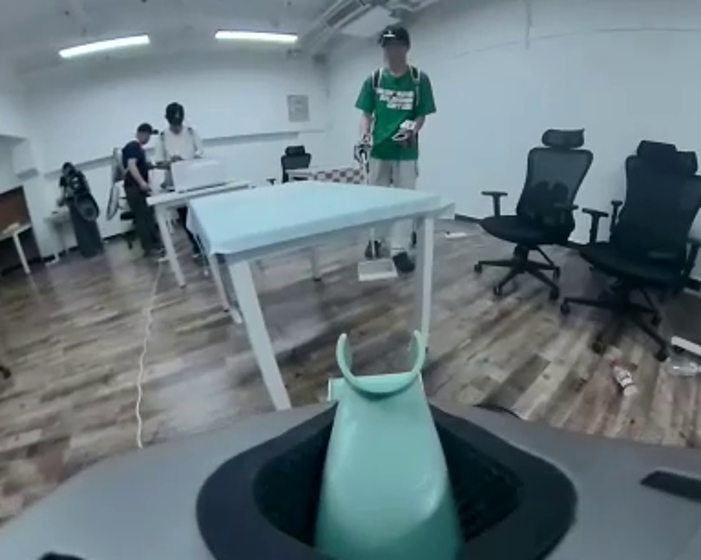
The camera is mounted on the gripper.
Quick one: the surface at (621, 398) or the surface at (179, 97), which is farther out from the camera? surface at (179, 97)
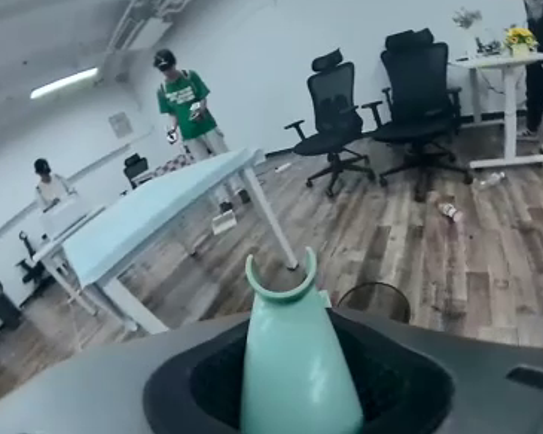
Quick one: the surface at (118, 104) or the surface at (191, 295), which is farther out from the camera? surface at (118, 104)
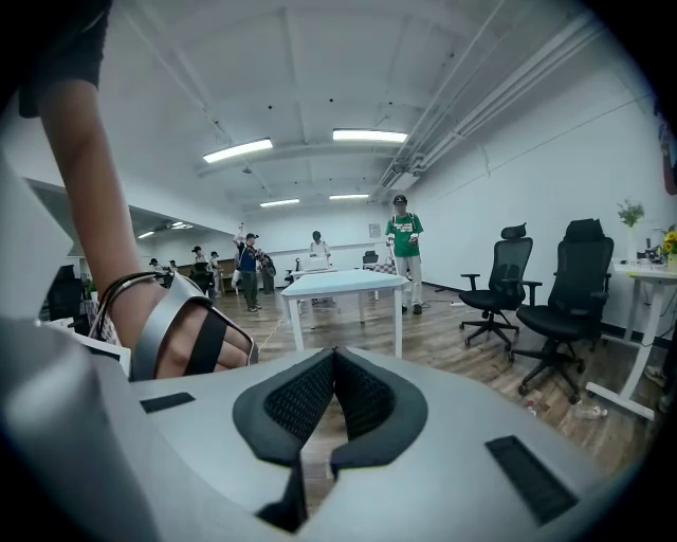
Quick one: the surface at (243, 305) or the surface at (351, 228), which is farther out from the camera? surface at (351, 228)
